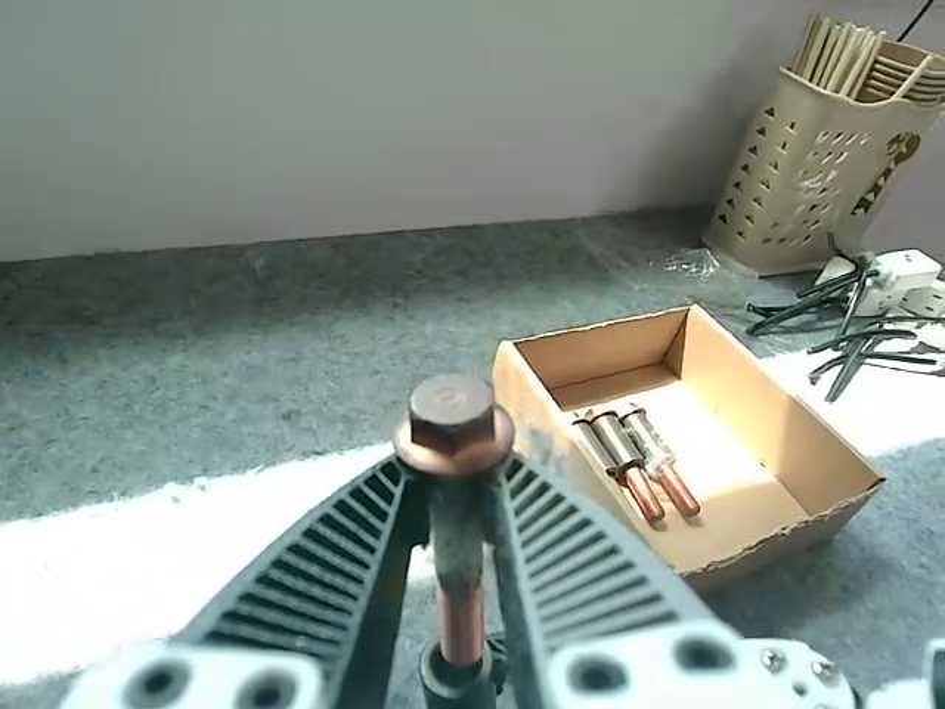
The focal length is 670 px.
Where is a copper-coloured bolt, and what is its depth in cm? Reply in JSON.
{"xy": [452, 423], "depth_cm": 11.0}
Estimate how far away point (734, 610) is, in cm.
32.4
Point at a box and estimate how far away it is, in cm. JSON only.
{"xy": [805, 436], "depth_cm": 37.6}
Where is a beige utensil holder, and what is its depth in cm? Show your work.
Location: (820, 148)
Edges: (763, 273), (854, 102)
Size in pixels = √((854 - 763)² + (273 - 102)²) = 194 px
True size ≈ 15.4 cm
Depth = focal length · true size / size in pixels = 670 · 15.4 / 194 = 53.2 cm
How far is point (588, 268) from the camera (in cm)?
54.3
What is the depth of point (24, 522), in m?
0.29
